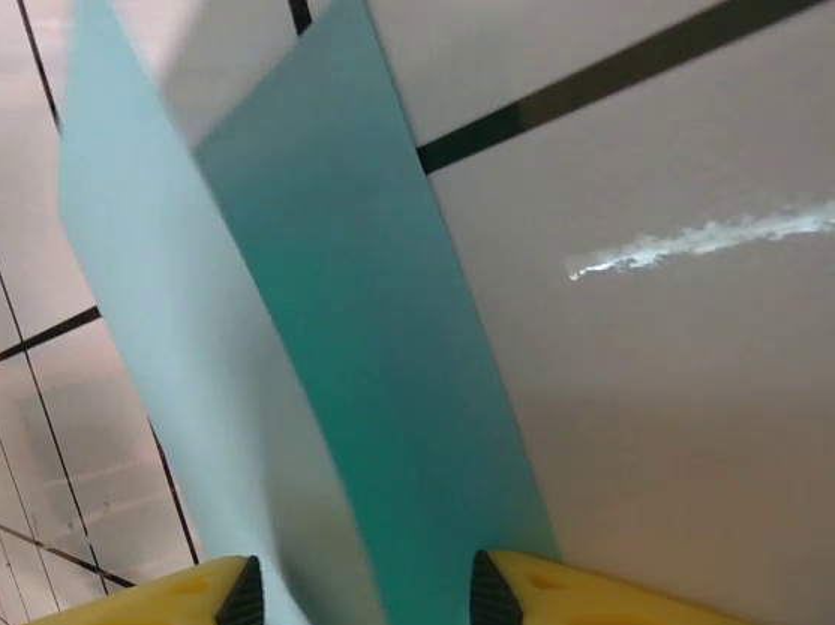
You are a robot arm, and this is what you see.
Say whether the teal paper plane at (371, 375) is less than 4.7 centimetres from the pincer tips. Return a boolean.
True

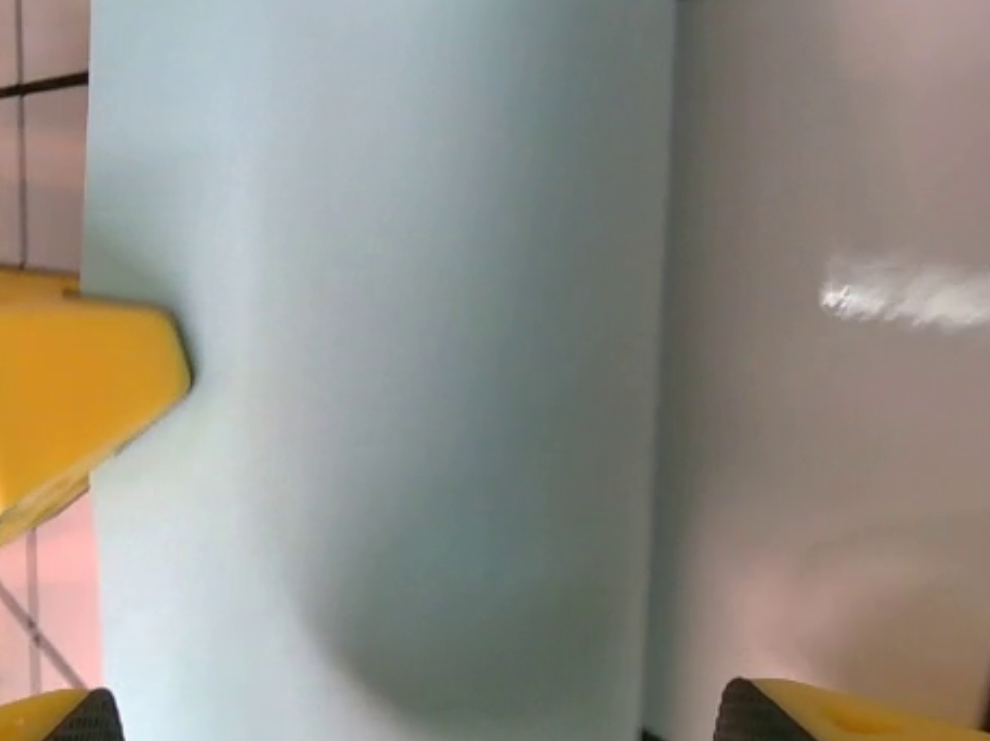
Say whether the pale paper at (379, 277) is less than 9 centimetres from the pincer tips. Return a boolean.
True

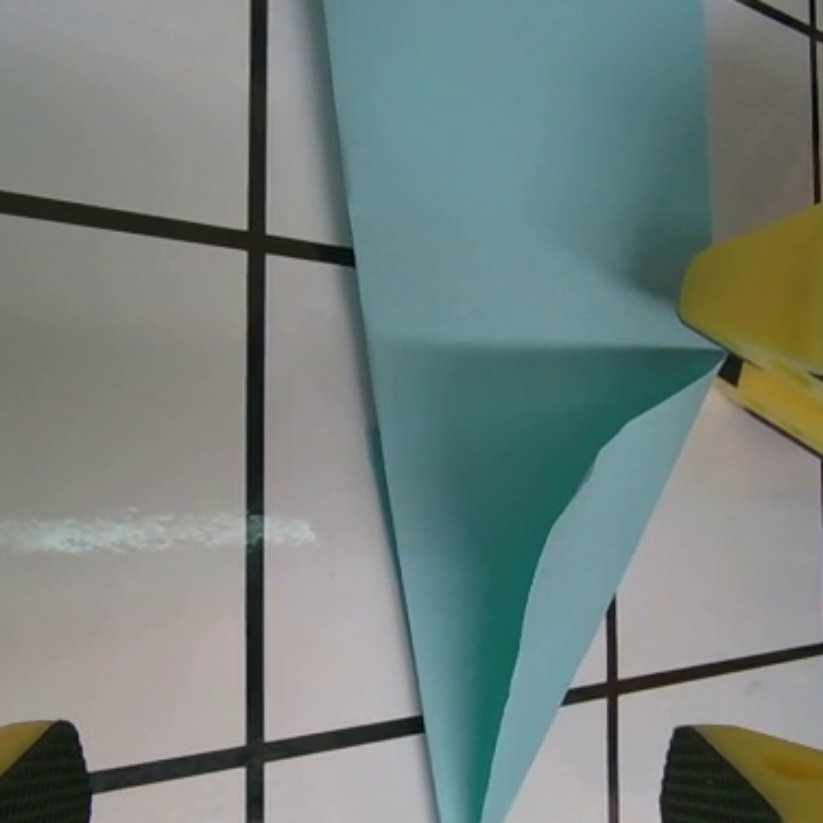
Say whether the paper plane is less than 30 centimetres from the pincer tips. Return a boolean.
True

